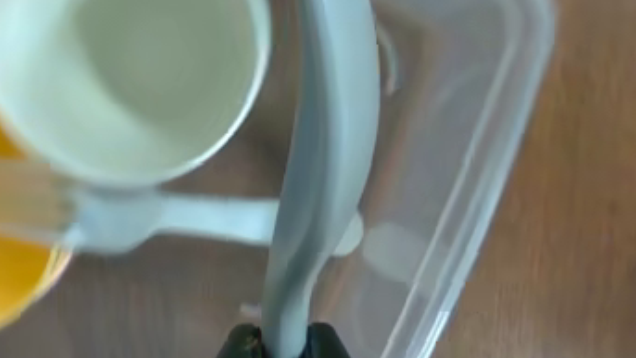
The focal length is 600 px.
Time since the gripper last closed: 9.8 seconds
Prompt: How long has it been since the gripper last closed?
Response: It has been 9.8 seconds since the gripper last closed.

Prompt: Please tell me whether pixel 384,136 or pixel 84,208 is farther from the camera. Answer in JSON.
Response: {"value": "pixel 384,136"}

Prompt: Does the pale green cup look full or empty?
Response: The pale green cup looks empty.

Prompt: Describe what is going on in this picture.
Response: A gripper is holding a curved, pale grey-blue utensil above a brown wooden surface. Below it are a clear plastic container, a pale green cup, a brush with a pale handle and part of a round yellow item. The view is somewhat blurry.

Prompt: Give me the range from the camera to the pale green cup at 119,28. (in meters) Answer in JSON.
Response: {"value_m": 0.18}

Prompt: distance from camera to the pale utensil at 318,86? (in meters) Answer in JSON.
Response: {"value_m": 0.09}

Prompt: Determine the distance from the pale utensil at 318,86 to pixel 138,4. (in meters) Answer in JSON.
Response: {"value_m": 0.11}

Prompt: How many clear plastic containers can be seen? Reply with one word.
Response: One

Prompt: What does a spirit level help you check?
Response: A spirit level helps you check whether a surface is perfectly horizontal or vertical.

